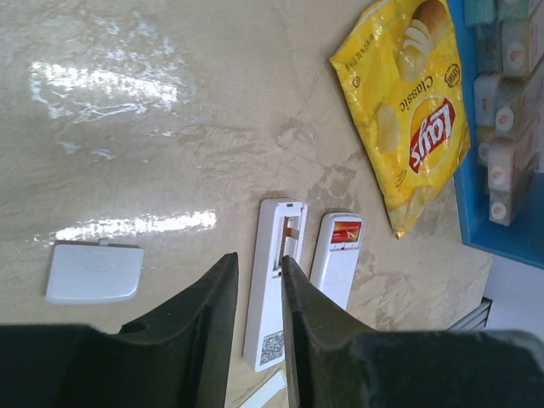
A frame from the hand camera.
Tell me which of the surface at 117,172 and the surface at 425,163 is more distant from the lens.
the surface at 425,163
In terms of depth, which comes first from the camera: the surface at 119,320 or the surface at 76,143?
the surface at 76,143
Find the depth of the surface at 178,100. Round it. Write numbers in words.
twenty centimetres
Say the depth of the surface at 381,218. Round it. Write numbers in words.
thirty-nine centimetres
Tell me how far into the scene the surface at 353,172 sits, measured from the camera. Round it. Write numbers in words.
thirty-three centimetres
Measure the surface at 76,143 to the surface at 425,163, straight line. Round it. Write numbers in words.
thirty-four centimetres
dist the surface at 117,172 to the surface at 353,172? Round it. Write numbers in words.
twenty-two centimetres
